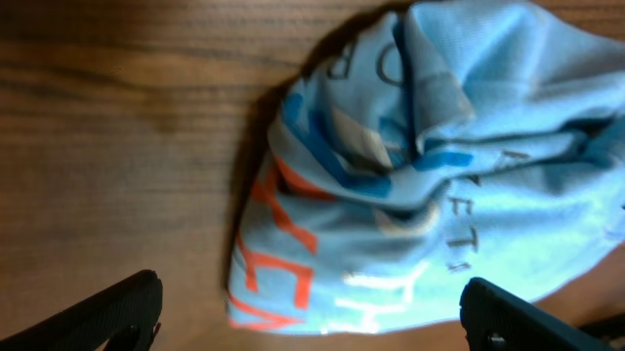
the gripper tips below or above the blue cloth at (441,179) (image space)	Below.
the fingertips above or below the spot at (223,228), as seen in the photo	Below.
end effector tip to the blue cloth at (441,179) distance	6.1 centimetres.
